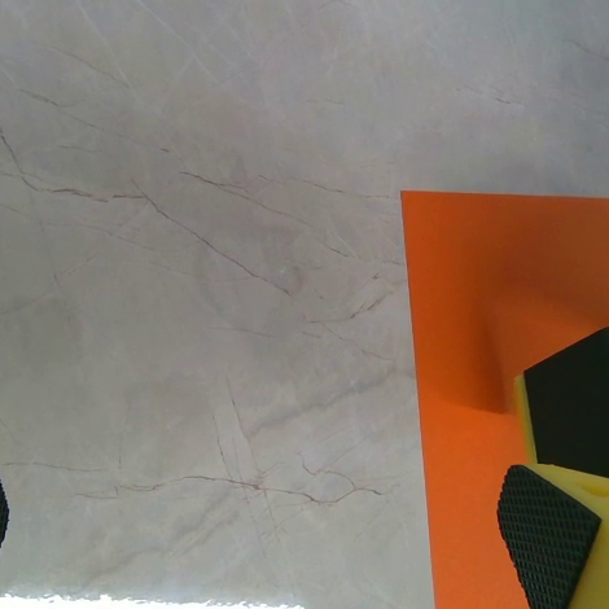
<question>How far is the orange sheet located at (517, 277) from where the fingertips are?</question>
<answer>about 18.6 cm</answer>
